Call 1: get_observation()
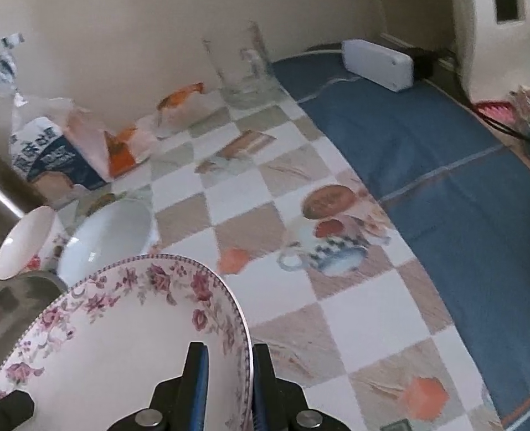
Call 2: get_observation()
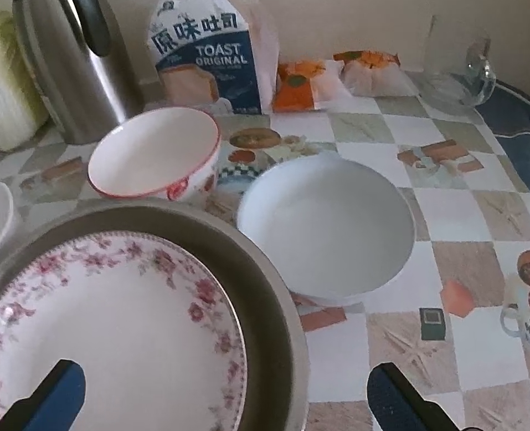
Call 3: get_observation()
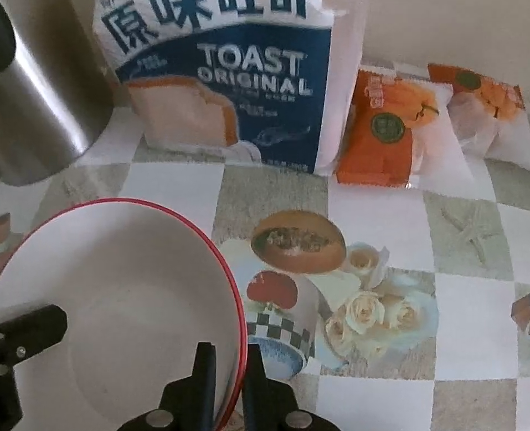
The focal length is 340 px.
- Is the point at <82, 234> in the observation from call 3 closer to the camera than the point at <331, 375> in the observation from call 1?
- Yes
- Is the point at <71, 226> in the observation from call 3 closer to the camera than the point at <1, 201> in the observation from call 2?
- Yes
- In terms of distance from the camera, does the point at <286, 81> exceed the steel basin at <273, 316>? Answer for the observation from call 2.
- Yes
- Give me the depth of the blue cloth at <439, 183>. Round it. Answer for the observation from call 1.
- 29 cm
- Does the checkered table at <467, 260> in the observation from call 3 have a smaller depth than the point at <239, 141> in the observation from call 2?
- Yes
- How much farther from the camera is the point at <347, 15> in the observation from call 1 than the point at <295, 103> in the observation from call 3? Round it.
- 38 cm
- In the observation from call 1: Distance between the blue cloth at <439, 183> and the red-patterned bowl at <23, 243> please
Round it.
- 50 cm
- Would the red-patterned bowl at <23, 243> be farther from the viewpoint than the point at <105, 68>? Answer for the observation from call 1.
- No
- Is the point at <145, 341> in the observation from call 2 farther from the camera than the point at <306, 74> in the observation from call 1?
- No
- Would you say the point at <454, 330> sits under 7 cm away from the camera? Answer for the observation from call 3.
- No
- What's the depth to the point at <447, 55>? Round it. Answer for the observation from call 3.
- 27 cm
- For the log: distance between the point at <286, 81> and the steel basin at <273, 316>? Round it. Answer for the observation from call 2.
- 29 cm
